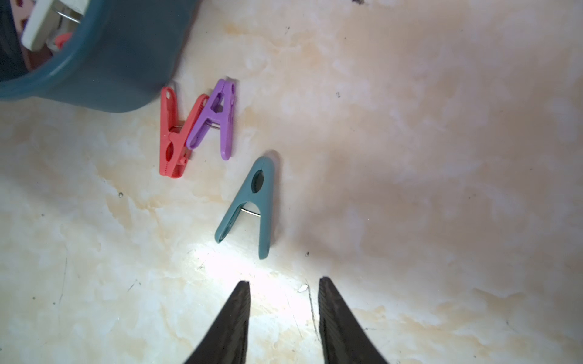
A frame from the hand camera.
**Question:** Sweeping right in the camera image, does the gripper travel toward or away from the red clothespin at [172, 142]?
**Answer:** Away from.

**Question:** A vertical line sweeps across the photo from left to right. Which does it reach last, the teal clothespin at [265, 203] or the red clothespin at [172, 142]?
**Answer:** The teal clothespin.

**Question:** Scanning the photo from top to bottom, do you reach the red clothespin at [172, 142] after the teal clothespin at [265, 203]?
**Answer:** No.

